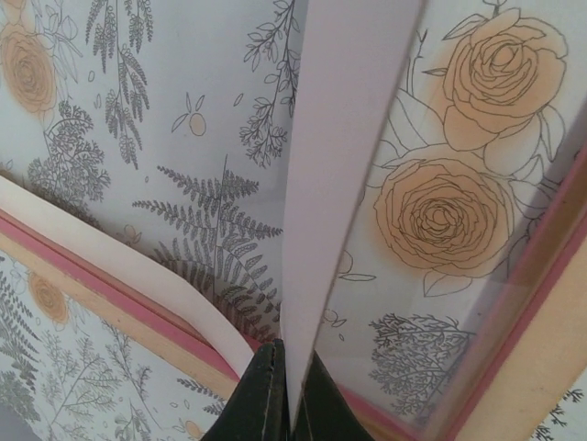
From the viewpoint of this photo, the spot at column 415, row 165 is 11.7 centimetres away.
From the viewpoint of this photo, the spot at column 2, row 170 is 22.6 centimetres away.
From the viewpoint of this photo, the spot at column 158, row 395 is 23.4 centimetres away.
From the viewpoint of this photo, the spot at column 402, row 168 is 11.9 centimetres away.
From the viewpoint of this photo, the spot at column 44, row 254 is 20.3 centimetres away.
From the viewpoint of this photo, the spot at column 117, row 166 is 17.7 centimetres away.
